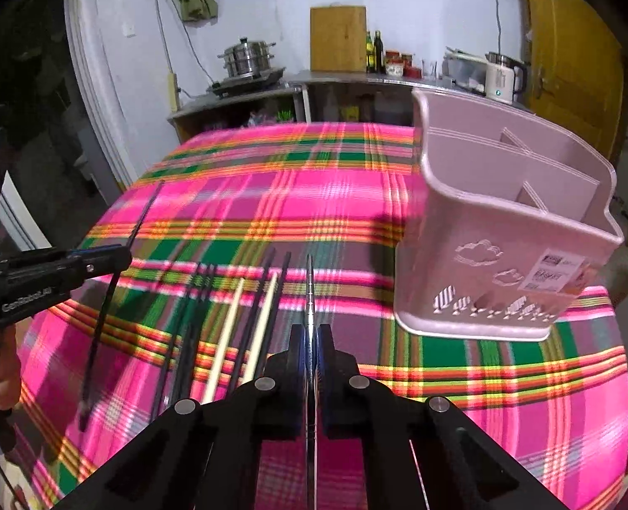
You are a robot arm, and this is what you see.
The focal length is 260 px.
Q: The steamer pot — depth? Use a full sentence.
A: The distance from the camera to the steamer pot is 0.972m.
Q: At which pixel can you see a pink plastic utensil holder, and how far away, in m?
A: x=497, y=239, 0.099m
